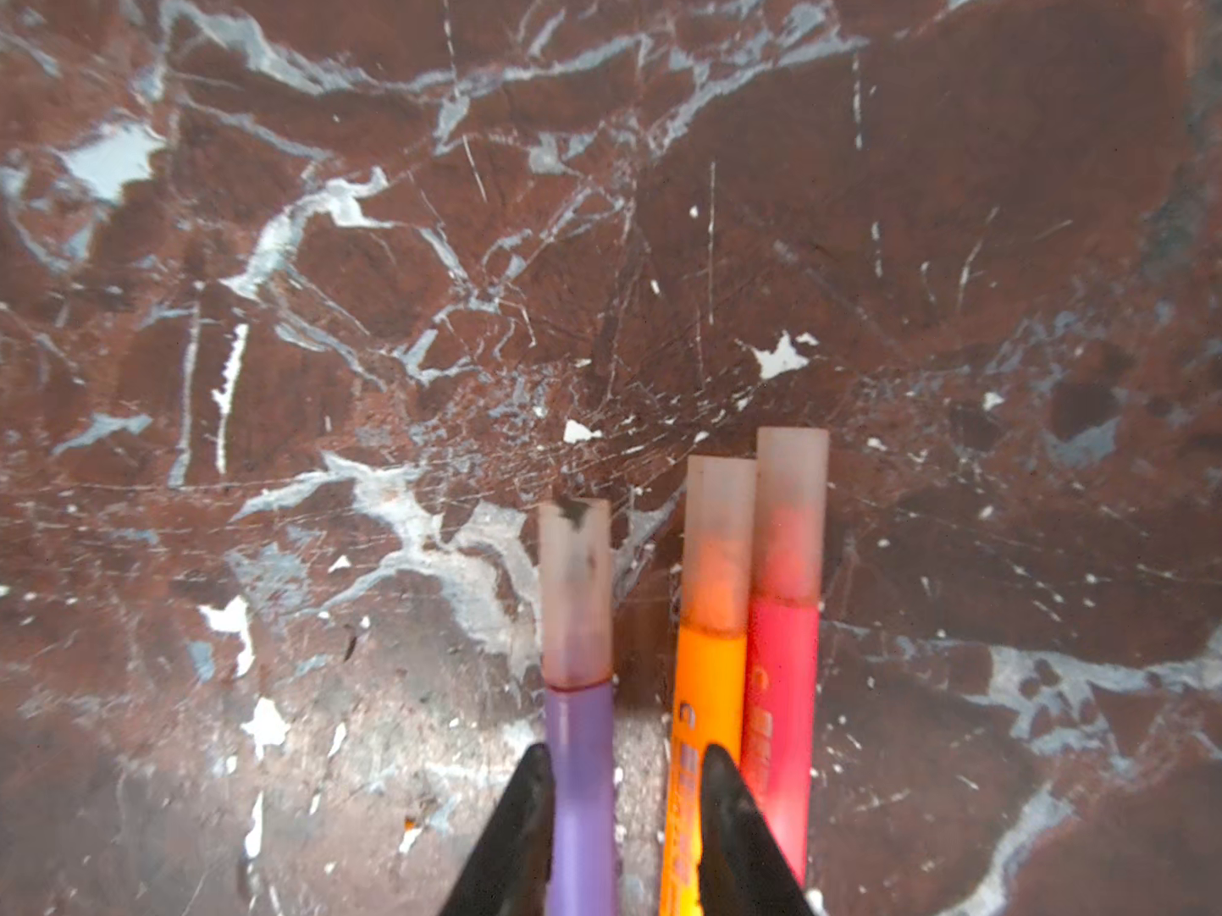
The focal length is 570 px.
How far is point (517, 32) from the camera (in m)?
0.132
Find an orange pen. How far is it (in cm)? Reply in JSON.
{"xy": [710, 674], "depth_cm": 12.1}
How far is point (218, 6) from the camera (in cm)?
12.9
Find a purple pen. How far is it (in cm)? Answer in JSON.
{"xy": [580, 808], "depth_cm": 11.4}
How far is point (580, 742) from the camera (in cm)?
11.4
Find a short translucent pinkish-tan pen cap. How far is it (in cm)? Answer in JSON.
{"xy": [574, 614], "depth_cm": 11.4}
